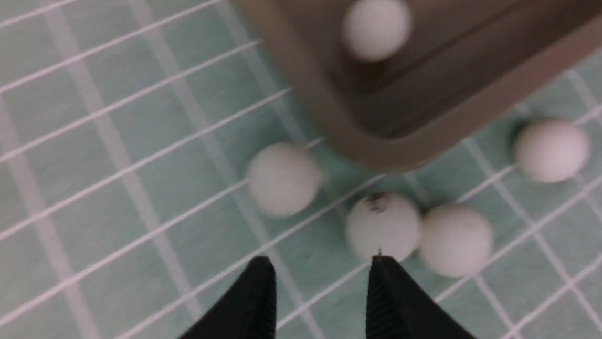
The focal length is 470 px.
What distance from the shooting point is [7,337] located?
9.61 inches

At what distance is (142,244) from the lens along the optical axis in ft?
0.874

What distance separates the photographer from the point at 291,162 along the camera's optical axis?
260 mm

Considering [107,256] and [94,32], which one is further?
[94,32]

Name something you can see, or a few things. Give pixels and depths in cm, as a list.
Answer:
- counter (106, 134): 28.7 cm
- marked ball (383, 225): 25.7 cm

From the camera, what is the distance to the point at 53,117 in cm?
28.8

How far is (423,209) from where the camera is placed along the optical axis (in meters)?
0.287

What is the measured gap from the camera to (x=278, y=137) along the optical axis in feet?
0.971

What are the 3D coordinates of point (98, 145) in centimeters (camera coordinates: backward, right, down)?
(-28.4, -11.9, -1.4)

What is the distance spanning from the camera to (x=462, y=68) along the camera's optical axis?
12.63 inches

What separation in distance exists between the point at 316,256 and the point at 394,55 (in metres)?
0.146

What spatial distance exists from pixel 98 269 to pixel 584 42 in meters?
0.282

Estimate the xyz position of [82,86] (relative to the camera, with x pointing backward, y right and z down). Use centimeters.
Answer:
(-29.6, -13.4, -5.1)

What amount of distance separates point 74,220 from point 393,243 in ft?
0.580

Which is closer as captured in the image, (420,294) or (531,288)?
(420,294)

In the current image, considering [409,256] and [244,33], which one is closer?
[409,256]

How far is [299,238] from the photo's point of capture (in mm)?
275

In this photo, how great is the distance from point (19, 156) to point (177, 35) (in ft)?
0.392
